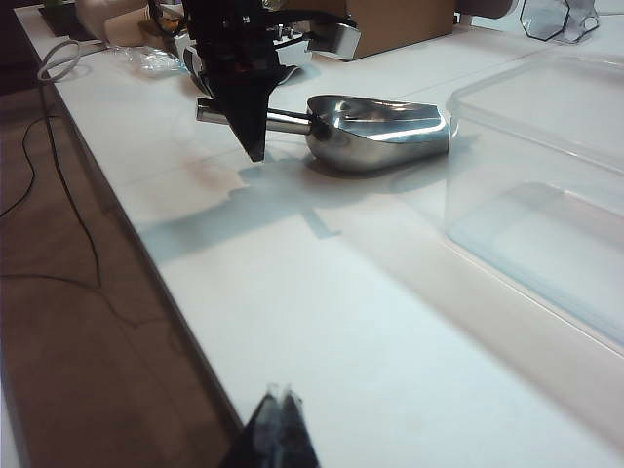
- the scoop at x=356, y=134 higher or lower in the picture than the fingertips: Higher
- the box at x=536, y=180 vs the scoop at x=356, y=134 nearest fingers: The box
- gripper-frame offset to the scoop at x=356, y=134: Right: 3.6 cm, then down: 4.8 cm, then forward: 31.6 cm
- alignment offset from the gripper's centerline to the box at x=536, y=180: Right: 13.7 cm, then down: 3.2 cm
